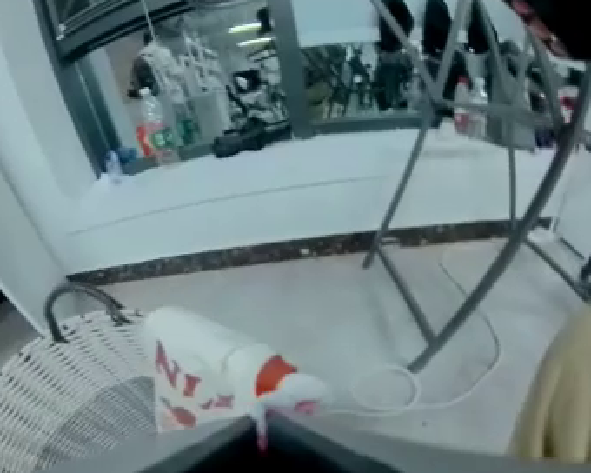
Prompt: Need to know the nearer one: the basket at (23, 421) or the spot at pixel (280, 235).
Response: basket at (23, 421)

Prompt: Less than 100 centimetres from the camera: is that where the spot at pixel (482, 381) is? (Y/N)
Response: Y

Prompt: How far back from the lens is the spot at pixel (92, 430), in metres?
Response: 0.278

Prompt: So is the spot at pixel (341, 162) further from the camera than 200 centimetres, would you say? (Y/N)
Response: N

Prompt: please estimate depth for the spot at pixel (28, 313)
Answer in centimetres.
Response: 48.0

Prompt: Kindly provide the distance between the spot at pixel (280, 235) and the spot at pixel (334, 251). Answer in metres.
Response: 0.218

